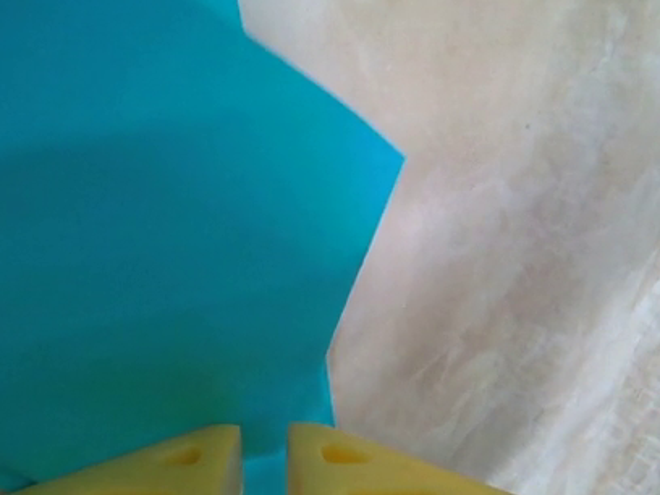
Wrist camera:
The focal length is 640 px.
lateral correction for the thin turquoise-blue paper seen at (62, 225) - left
range to the thin turquoise-blue paper - 6.5 centimetres
the thin turquoise-blue paper vertical alignment error from the tool axis, hand camera - 4.3 centimetres up
